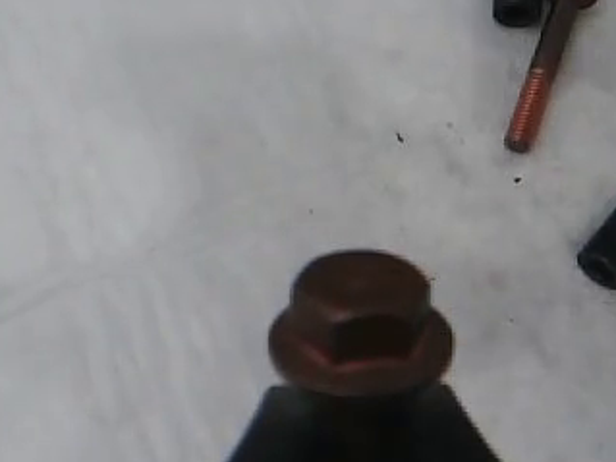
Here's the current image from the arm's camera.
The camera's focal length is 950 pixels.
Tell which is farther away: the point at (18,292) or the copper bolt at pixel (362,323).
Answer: point at (18,292)
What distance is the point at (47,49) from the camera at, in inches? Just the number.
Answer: 13.2
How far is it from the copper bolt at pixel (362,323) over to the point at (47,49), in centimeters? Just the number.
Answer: 26.7
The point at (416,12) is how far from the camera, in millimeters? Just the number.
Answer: 348
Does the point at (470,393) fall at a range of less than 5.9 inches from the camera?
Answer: No.
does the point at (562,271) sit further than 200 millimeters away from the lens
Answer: Yes.
